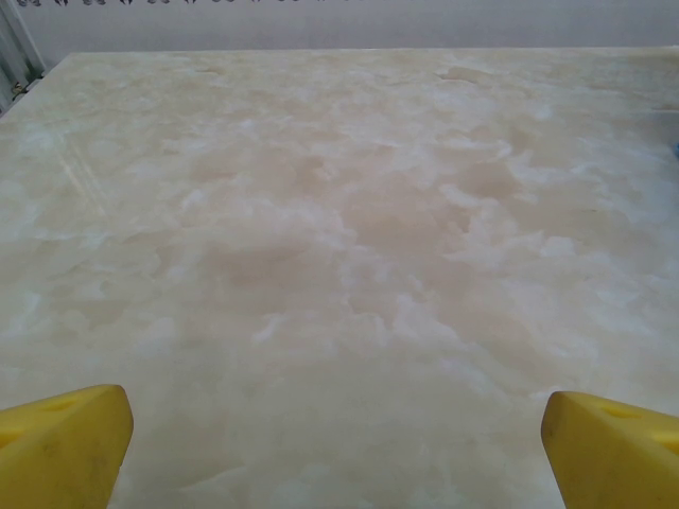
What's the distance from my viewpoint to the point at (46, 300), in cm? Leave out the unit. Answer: 20.1
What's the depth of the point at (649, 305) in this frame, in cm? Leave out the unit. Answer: 19.1
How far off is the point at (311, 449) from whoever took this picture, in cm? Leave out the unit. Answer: 15.3
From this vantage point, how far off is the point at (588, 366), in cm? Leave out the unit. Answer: 17.2
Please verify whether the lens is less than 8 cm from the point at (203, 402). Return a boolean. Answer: false
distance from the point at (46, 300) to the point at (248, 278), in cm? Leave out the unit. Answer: 9.8
